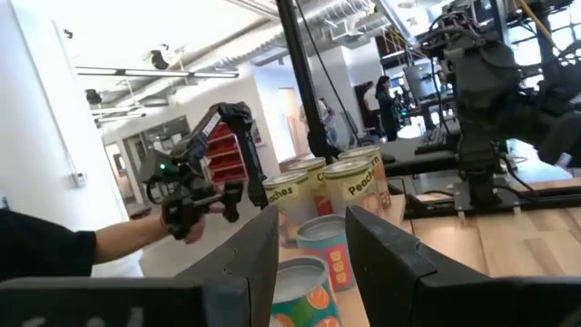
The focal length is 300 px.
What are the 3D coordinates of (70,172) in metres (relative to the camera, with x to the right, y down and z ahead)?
(-1.905, 0.063, 2.520)

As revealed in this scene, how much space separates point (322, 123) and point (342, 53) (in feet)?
16.317

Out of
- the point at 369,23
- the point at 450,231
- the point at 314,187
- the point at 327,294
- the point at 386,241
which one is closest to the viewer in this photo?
the point at 386,241

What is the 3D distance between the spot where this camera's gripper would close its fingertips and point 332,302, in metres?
0.139

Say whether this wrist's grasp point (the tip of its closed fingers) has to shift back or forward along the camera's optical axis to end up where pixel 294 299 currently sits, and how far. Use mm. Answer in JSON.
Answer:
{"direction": "forward", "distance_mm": 91}

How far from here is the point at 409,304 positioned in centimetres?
6.5

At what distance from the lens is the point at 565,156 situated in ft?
1.008

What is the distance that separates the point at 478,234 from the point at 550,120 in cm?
32.7

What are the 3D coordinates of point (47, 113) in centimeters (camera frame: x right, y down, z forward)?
(-202.9, -42.8, 242.9)

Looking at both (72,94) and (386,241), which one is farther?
(72,94)

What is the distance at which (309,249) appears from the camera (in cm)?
29.2

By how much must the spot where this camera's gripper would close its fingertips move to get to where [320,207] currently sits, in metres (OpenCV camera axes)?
(0.041, 0.051, 0.369)

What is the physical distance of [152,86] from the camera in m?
5.003

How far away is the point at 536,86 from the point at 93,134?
325.1 cm

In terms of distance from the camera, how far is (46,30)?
2.536m

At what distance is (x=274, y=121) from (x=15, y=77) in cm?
373.7

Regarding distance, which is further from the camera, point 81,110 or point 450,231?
point 81,110

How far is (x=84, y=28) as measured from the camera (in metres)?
3.071

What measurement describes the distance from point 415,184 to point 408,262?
1.015m

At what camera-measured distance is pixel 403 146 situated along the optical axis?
1379mm

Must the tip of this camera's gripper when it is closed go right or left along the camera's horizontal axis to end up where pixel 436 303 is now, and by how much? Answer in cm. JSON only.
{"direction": "right", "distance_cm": 1.8}

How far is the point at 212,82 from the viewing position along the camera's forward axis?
524.3 cm

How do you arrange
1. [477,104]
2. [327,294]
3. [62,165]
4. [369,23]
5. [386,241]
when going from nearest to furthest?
[386,241], [327,294], [477,104], [62,165], [369,23]

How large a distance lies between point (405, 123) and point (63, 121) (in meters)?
4.423

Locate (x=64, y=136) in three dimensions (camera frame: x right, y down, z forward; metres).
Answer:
(-1.961, -0.246, 2.520)

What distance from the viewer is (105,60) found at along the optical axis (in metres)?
3.728

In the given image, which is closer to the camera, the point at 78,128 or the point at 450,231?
the point at 450,231
